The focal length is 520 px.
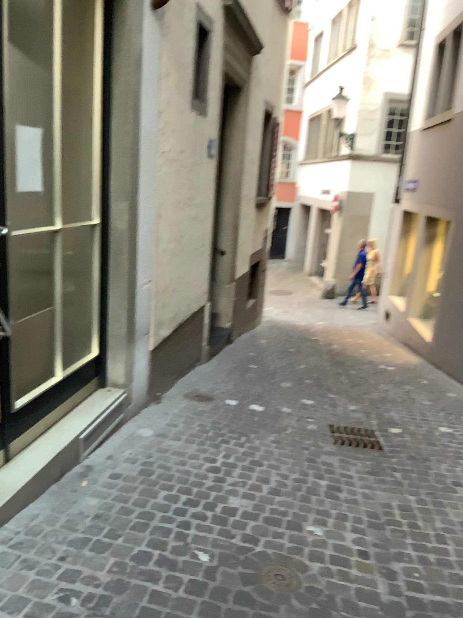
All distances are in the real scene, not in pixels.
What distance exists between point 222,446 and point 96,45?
2.43 metres

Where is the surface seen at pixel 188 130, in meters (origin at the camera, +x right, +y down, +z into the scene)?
(-0.31, -1.25, 3.76)

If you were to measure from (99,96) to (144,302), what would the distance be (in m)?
1.27

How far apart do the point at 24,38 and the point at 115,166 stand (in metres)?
1.04

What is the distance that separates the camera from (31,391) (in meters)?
2.61

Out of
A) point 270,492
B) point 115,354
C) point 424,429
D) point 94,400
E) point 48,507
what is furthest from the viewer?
point 424,429

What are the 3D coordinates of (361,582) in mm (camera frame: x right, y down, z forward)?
(557, 1186, 2193)

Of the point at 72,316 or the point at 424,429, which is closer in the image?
the point at 72,316

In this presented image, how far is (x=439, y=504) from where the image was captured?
2.94 meters

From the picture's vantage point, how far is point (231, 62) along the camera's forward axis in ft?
16.1

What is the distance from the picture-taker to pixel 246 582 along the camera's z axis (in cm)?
207

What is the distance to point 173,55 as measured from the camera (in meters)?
3.37

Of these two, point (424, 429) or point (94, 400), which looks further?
point (424, 429)

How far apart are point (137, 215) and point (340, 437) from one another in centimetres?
214

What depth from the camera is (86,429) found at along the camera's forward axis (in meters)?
2.86

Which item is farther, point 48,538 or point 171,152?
point 171,152

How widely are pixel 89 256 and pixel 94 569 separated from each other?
1.73 m

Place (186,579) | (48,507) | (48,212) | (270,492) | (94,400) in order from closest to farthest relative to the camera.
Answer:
(186,579), (48,507), (48,212), (270,492), (94,400)

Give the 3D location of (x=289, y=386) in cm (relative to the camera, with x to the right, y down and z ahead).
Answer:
(56, 80, 491)

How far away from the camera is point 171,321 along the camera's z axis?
4.03 metres

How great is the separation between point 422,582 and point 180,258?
2655 mm

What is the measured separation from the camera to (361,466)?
3.35m

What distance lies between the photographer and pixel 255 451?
333 centimetres
